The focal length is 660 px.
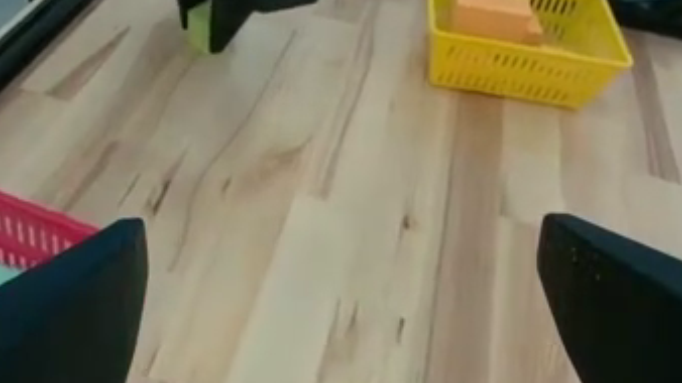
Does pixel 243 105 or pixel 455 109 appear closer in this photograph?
pixel 243 105

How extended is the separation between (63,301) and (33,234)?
28.0cm

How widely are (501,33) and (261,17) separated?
20.2cm

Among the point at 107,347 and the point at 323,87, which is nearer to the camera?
the point at 107,347

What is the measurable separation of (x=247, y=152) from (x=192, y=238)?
3.27 inches

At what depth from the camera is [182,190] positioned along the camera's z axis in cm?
41.3

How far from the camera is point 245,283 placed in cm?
37.6

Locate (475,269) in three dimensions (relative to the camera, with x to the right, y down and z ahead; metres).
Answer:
(0.080, 0.046, 0.412)

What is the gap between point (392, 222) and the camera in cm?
42.6

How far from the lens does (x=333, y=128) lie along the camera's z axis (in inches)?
18.81

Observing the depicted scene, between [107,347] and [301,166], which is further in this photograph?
[301,166]

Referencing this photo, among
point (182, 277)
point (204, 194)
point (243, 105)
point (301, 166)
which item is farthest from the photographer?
point (243, 105)

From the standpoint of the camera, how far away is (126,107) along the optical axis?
454 millimetres

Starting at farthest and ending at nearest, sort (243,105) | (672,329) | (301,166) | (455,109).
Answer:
(455,109), (243,105), (301,166), (672,329)

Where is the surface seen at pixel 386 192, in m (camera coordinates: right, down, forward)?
(0.029, 0.000, 0.442)

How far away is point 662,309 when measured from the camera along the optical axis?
8.1 centimetres

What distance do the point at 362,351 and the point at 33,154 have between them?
0.24m

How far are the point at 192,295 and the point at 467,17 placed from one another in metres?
0.31

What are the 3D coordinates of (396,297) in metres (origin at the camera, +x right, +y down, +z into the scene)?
(0.031, 0.060, 0.388)

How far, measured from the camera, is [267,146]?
45.3cm

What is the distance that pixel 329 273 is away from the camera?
0.39 m

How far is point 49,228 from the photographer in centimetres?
31.9

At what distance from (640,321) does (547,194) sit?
1.296 ft
